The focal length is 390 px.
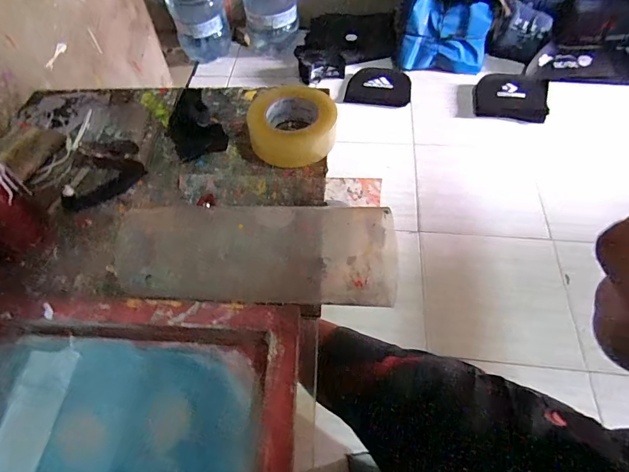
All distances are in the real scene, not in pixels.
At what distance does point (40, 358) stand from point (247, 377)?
245 millimetres

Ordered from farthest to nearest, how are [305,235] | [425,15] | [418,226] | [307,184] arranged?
1. [425,15]
2. [418,226]
3. [307,184]
4. [305,235]

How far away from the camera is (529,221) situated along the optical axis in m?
1.276

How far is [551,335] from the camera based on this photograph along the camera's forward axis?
3.608 ft

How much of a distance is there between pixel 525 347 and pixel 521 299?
0.488ft

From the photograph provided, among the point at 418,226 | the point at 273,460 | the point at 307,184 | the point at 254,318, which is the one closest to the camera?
the point at 273,460

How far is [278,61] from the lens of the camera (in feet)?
5.698

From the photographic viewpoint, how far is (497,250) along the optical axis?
4.099 feet

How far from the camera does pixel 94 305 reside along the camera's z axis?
16.67 inches

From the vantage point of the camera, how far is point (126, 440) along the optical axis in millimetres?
384

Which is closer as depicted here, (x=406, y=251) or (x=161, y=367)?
(x=161, y=367)

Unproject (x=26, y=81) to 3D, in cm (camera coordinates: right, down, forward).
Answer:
(-53.5, -28.6, 68.7)

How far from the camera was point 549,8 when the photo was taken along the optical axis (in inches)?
63.47

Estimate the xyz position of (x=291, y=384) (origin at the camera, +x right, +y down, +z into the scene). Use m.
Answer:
(-0.023, 0.145, 0.381)

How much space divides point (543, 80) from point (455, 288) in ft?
3.254

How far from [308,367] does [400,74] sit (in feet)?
4.655

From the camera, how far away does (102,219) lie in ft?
1.747

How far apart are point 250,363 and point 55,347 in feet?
0.756

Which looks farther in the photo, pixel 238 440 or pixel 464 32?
pixel 464 32

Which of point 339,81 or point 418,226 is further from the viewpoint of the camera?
point 339,81

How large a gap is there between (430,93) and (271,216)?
1315mm

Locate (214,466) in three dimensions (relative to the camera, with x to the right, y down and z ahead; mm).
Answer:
(-95, 219, 365)

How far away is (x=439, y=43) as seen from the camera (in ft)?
5.338
